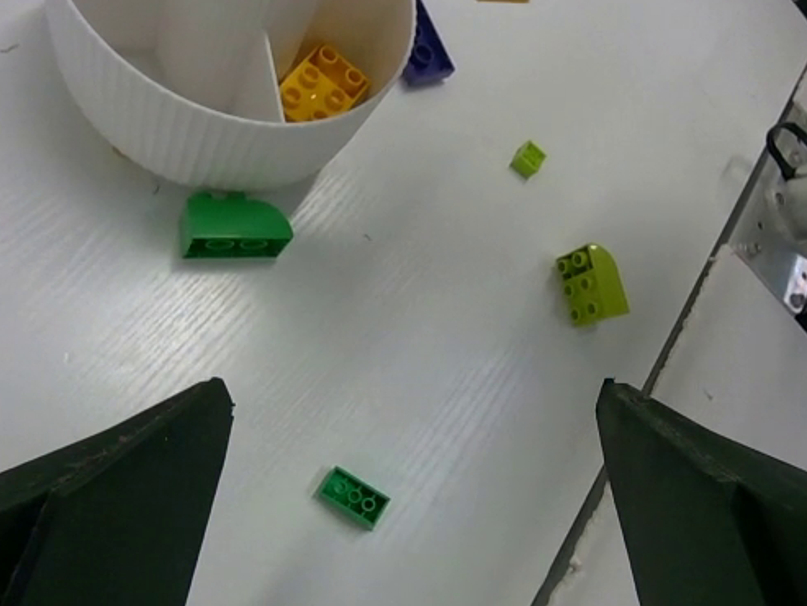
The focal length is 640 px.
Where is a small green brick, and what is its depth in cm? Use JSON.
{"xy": [359, 501], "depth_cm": 31.5}
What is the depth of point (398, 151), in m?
0.38
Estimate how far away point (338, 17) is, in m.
0.29
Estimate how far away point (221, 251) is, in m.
0.31
